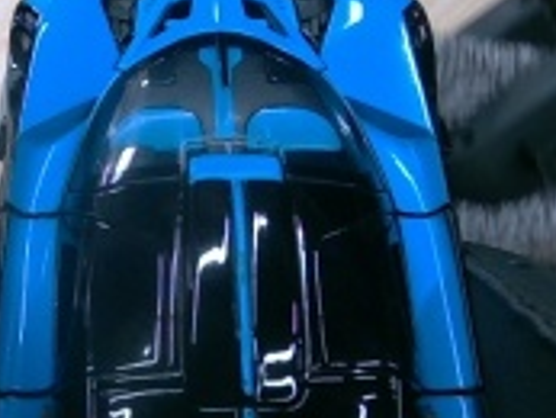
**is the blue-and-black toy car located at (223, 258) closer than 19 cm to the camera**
yes

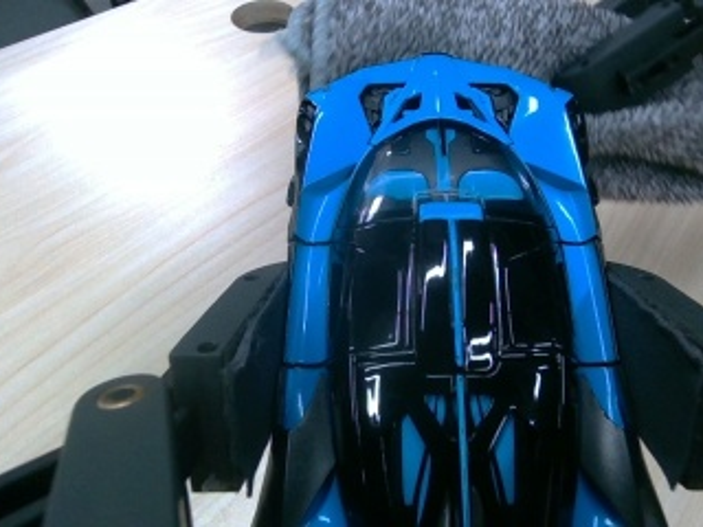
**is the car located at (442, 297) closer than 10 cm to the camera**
yes

